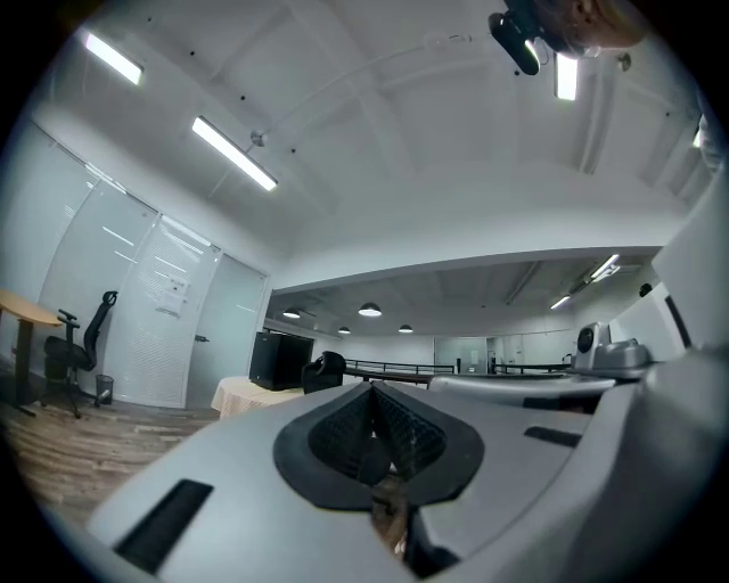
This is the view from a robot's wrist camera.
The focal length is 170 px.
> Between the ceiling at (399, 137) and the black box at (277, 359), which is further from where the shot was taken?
The ceiling
